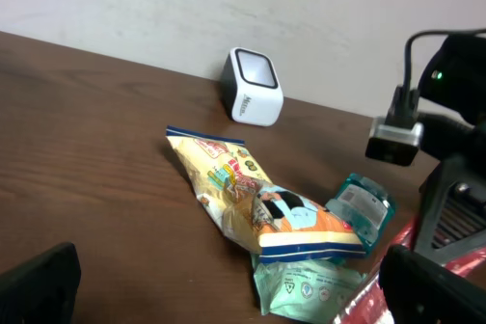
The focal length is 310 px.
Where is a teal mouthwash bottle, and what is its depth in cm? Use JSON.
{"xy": [364, 204], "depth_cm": 38.1}
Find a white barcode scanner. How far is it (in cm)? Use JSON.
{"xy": [252, 95], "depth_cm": 49.0}
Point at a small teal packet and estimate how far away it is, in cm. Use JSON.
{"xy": [306, 288], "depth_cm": 26.0}
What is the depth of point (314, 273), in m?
0.270
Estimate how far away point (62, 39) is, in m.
0.513
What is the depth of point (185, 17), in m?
0.541
